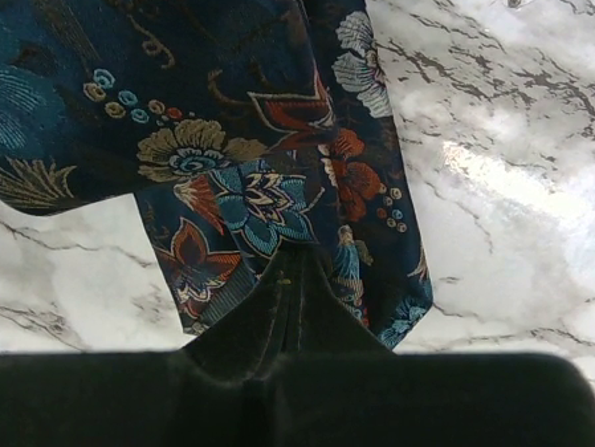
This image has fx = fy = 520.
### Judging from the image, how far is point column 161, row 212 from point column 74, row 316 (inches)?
around 2.6 in

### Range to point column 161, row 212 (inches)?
around 5.8 in

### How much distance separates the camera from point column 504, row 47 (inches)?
around 4.6 in

